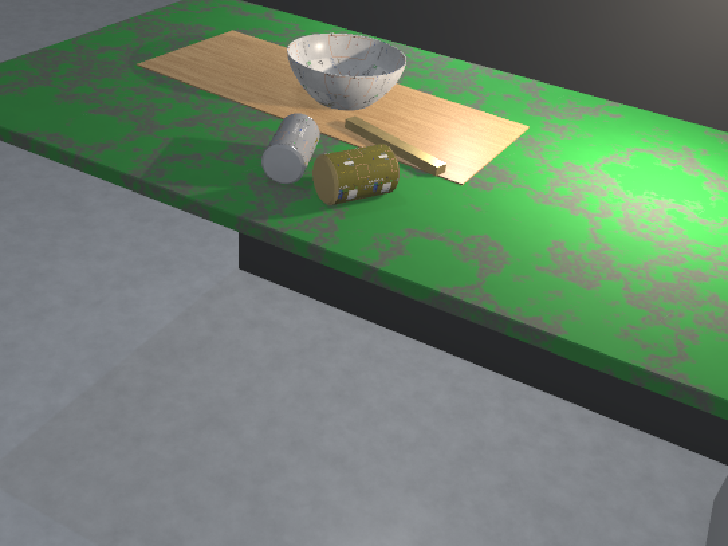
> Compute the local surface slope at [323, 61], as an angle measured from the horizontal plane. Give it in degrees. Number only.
55
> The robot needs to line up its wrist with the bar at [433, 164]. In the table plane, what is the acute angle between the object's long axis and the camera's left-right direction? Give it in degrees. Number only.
45
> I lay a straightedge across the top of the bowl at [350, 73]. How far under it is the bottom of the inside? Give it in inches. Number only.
3.3
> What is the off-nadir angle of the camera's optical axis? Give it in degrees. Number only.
55
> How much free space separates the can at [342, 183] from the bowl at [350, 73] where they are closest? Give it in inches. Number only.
7.9
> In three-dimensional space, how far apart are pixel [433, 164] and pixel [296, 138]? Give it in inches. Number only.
8.9
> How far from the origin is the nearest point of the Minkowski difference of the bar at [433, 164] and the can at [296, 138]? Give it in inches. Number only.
4.0
